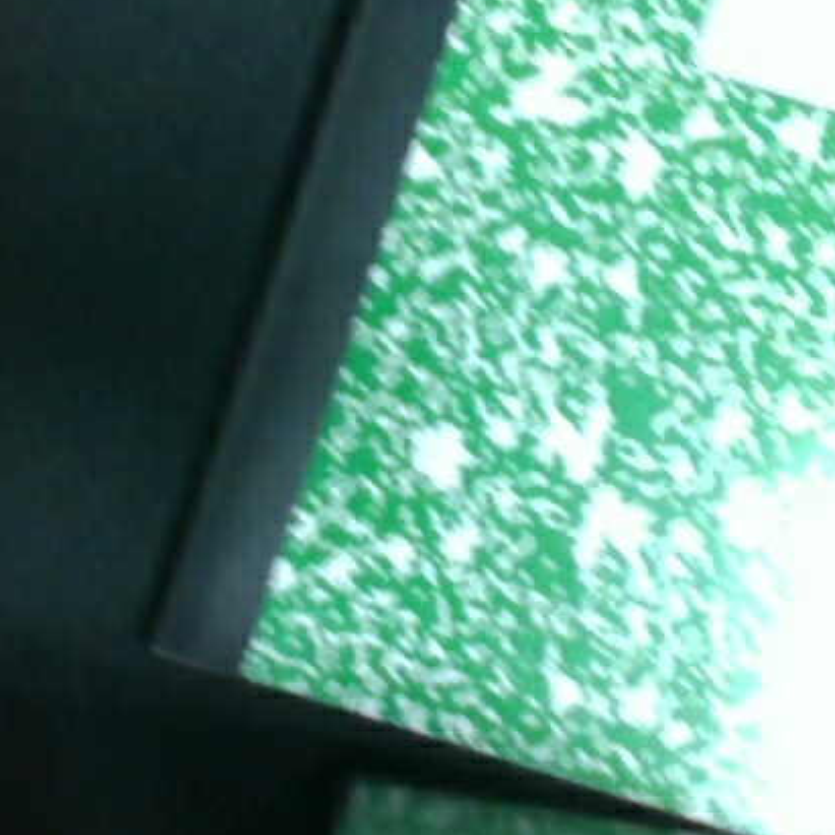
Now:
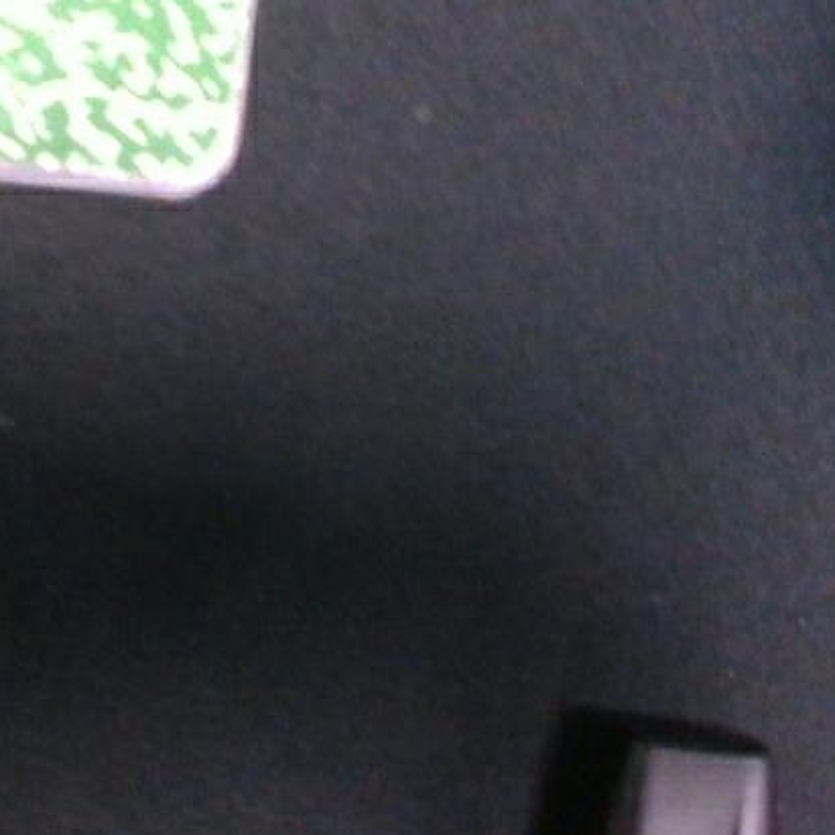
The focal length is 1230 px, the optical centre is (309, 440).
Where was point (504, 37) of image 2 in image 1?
out of view
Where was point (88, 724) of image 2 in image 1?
out of view
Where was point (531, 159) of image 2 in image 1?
out of view
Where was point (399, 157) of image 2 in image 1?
out of view
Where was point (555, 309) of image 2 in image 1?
out of view
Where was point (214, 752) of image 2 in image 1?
out of view
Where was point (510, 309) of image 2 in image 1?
out of view
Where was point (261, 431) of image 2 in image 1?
out of view
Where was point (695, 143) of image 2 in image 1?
out of view
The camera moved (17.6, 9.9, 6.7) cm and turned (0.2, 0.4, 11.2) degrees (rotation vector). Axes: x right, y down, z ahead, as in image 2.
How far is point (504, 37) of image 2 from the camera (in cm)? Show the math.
Same point in image 1: out of view, so can't triangulate
Depth by eye ≈ 17.3 cm
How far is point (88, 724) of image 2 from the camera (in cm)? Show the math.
Same point in image 1: out of view, so can't triangulate
Depth by eye ≈ 17.4 cm
